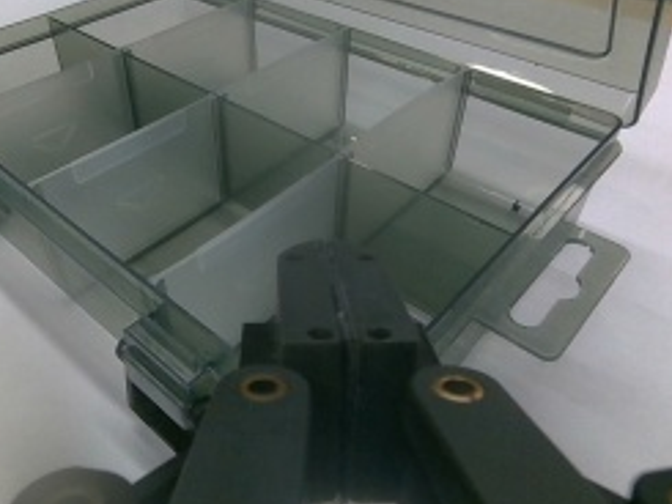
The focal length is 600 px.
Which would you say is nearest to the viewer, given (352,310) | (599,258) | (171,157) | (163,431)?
(352,310)

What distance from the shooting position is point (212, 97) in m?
0.173

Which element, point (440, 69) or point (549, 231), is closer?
point (549, 231)

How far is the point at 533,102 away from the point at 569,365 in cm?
7.7

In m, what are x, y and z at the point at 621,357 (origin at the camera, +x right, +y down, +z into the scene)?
(0.074, 0.028, 0.164)

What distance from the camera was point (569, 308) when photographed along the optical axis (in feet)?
0.418

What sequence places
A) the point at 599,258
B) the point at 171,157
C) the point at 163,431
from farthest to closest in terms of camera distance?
the point at 171,157
the point at 599,258
the point at 163,431

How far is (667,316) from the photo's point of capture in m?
0.175

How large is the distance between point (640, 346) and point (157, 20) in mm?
221

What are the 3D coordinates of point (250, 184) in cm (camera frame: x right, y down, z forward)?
(-2.8, -2.2, 19.0)

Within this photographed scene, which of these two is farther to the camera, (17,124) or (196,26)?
(196,26)

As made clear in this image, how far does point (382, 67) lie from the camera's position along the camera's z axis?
21.2 cm

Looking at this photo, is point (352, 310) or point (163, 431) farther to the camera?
point (163, 431)

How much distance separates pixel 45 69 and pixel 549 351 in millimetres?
207

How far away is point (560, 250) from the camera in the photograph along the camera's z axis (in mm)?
146

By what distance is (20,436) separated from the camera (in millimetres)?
133

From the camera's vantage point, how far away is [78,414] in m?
0.138

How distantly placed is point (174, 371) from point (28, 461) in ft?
0.160

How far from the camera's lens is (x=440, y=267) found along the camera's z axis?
6.09 inches

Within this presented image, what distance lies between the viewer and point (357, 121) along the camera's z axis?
0.236m

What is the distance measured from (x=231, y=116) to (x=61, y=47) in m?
0.093

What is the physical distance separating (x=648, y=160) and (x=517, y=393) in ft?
0.420

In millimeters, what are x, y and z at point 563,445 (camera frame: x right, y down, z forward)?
(52, 45, 143)
